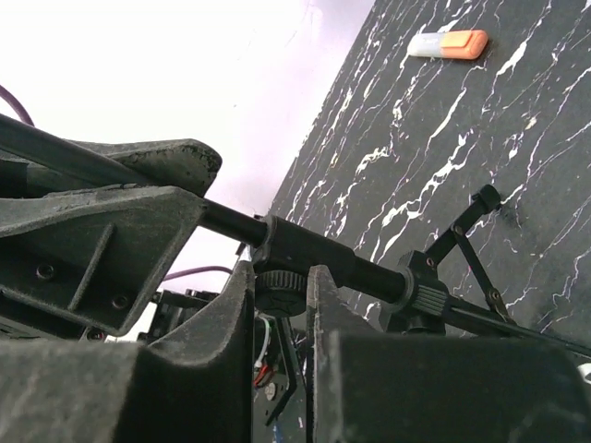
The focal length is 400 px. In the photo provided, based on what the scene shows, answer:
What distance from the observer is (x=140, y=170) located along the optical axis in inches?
5.45

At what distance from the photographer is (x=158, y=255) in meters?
0.144

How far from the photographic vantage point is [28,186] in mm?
161

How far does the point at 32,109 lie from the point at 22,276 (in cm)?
58.7

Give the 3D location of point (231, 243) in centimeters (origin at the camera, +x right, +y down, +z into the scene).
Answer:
(-12.5, 4.3, 79.1)

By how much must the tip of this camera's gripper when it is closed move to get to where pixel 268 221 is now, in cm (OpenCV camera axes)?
(-0.7, -1.9, 0.1)

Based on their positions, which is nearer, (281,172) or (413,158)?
(413,158)

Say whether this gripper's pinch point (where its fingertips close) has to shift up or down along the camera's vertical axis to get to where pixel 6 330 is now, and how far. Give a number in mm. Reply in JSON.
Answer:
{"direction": "down", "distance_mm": 38}

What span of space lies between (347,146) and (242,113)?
0.236m

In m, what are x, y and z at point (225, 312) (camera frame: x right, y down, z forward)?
(-0.016, 0.022, 0.095)

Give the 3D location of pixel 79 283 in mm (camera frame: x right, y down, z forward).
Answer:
(-86, 25, 161)

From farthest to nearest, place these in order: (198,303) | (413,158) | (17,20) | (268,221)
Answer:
(17,20) > (198,303) > (413,158) > (268,221)

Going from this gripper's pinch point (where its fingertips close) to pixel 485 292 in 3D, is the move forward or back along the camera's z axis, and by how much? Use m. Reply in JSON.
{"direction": "forward", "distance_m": 0.065}

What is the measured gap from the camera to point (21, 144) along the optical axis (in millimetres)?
122

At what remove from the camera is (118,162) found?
13.5cm

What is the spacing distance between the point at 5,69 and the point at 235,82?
332mm

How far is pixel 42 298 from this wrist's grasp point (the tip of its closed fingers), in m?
0.094

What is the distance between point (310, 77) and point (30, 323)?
1.928ft

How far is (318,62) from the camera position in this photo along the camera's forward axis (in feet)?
2.151

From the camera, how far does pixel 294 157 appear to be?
0.717 m

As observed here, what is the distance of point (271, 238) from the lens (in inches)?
5.73

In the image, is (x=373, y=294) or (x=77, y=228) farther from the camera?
(x=373, y=294)

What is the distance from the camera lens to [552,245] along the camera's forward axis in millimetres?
218

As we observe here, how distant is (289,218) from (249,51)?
0.892ft

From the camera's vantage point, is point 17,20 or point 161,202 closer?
point 161,202

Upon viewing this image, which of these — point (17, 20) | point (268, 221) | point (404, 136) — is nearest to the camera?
point (268, 221)
